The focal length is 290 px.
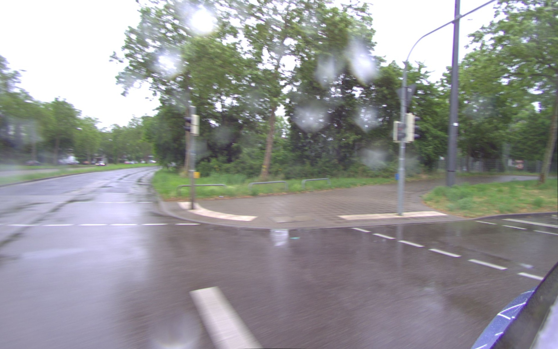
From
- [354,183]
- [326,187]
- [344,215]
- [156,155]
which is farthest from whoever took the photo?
[156,155]

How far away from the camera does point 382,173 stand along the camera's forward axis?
20.1 metres

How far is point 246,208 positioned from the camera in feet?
30.8

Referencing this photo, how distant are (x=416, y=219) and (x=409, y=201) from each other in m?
2.98

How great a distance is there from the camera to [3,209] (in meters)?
8.39

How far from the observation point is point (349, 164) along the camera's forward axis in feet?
73.6

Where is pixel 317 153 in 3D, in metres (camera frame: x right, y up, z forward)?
(3.34, 1.32, 22.63)

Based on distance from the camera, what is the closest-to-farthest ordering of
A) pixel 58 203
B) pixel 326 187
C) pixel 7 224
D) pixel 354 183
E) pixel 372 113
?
pixel 7 224, pixel 58 203, pixel 326 187, pixel 354 183, pixel 372 113

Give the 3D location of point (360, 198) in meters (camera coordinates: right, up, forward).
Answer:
(3.57, -1.08, 12.05)

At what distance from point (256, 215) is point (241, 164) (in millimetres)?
14889

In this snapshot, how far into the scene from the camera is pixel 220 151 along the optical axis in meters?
27.8

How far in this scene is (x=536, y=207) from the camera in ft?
34.5

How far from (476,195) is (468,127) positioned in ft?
55.5

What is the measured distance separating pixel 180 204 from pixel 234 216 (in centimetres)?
280

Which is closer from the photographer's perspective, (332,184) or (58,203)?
(58,203)

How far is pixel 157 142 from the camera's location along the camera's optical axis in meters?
32.8

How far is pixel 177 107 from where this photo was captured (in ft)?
92.5

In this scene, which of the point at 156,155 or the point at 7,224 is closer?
the point at 7,224

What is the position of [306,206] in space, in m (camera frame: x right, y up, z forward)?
(1.08, -1.16, 9.98)

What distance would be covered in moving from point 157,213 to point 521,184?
1844 cm

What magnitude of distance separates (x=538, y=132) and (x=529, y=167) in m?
3.86

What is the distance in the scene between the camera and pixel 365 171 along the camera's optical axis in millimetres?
20239

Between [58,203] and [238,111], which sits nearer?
[58,203]
